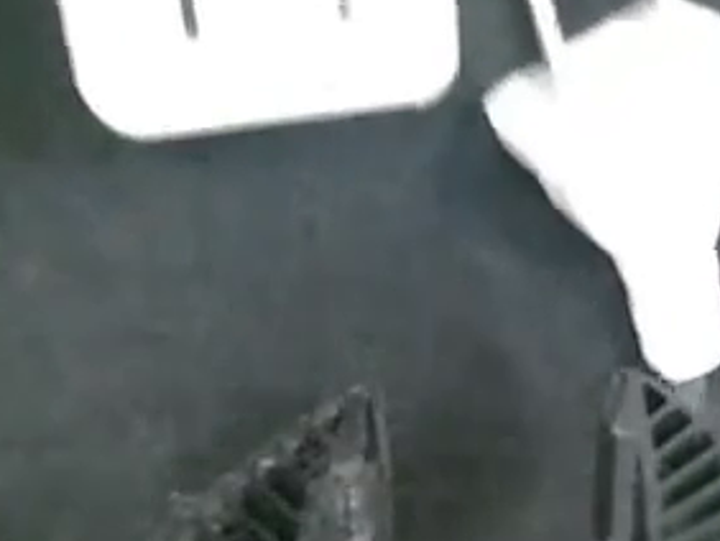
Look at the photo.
[request] the camera and the loose white two-prong plug at pixel (x=639, y=139) more than 7 centimetres apart? Reply YES or NO.
[reply] YES.
[request] what is distance of the spot at pixel (x=325, y=116) to the camera
Roughly is fine. Don't use digits.
[reply] Twelve centimetres.
[request] Give me the depth of the spot at pixel (x=233, y=322). Roughly is fine. Don't use digits.
[reply] Twelve centimetres.
[request] Let me know the depth of the spot at pixel (x=131, y=159). Roughly is fine. Don't use digits.
[reply] Eleven centimetres.
